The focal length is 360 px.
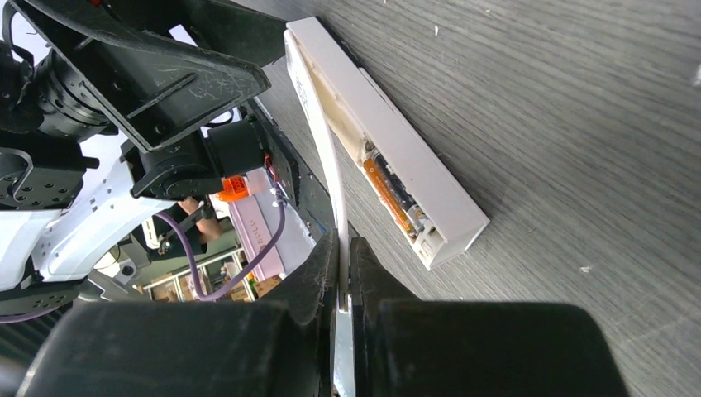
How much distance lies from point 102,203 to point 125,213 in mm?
24

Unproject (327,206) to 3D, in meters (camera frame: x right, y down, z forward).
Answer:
(-0.023, 0.006, 0.331)

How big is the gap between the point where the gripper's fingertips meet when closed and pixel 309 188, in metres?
0.22

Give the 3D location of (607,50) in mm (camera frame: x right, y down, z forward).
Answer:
(60, -35, 83)

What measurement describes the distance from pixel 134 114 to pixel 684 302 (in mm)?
246

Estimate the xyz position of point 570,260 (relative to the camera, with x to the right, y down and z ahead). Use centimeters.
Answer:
(7.0, 2.0, 11.4)

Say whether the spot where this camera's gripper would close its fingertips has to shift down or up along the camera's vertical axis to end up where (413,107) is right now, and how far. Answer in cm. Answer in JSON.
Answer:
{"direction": "up", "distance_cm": 5.8}

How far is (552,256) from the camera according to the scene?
0.12 metres

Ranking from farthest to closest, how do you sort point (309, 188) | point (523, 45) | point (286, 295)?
point (309, 188)
point (523, 45)
point (286, 295)

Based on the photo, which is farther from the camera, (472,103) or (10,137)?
(10,137)

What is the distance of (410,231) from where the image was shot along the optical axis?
0.15 meters

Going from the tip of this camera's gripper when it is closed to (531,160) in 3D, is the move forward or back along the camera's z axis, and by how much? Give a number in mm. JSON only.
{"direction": "back", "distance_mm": 36}

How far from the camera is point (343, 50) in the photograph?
198 mm

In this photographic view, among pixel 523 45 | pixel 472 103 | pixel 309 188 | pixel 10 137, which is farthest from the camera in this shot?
pixel 309 188

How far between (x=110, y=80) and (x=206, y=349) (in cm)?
21.7

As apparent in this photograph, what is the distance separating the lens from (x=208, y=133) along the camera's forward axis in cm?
41.2

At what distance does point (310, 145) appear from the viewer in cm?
31.7

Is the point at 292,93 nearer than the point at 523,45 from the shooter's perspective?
No

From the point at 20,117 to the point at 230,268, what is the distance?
448.9 centimetres

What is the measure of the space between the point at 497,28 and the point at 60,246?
0.50m

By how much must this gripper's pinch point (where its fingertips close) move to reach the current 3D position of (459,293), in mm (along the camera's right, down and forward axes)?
(57, 31, 31)

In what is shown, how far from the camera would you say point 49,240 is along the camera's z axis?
1.368ft

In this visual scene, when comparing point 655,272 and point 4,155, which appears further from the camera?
point 4,155

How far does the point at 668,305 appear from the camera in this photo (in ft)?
0.30

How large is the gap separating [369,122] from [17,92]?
23.9 cm

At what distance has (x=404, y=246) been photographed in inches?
8.65

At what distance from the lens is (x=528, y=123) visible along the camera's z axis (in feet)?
0.36
